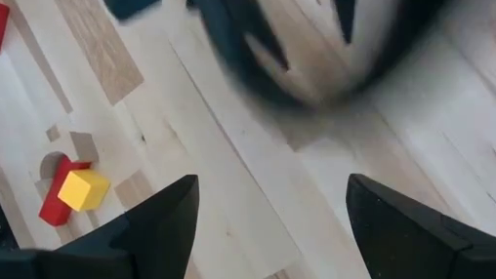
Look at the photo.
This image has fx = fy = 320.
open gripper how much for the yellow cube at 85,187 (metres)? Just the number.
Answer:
0.039
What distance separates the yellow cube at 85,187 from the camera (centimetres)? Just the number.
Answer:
30.3
